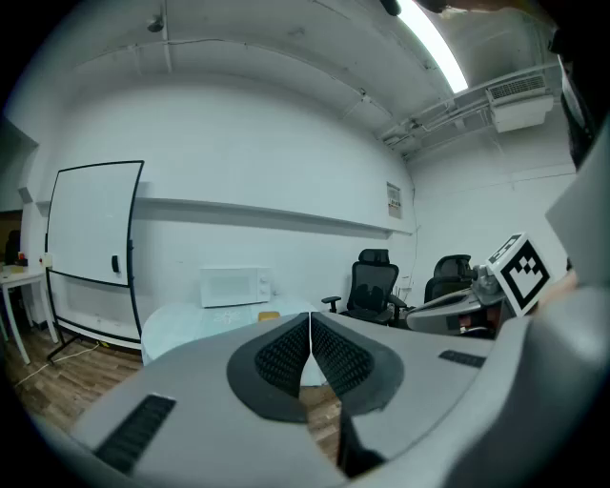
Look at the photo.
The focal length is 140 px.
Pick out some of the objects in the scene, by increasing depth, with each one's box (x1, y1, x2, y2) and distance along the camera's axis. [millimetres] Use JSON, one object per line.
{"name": "yellow object", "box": [258, 312, 280, 321], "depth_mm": 721}
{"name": "white microwave", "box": [200, 266, 271, 308], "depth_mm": 792}
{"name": "black office chair", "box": [321, 250, 408, 325], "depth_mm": 1376}

